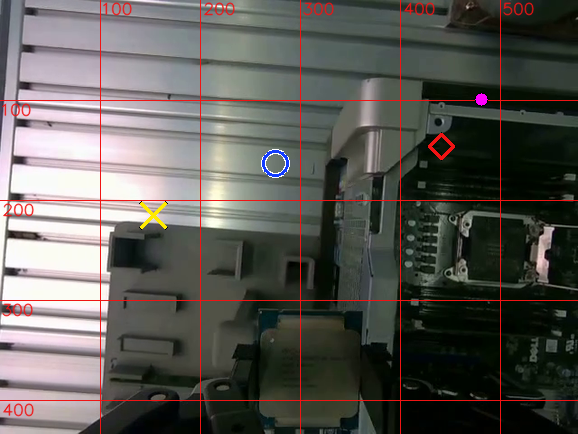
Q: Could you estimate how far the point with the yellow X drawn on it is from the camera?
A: 374 mm
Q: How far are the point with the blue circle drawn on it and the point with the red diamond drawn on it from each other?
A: 164 mm
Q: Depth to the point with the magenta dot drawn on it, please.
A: 214 mm
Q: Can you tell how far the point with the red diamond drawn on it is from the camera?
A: 343 mm
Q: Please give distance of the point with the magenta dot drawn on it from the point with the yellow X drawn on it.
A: 311 mm
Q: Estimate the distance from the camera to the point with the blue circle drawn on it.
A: 376 mm
